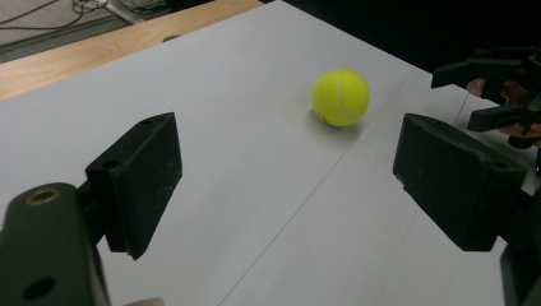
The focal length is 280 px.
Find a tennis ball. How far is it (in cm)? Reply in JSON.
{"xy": [341, 92], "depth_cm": 29.9}
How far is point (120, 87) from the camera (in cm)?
32.1
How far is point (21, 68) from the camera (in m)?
0.344
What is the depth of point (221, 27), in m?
0.459
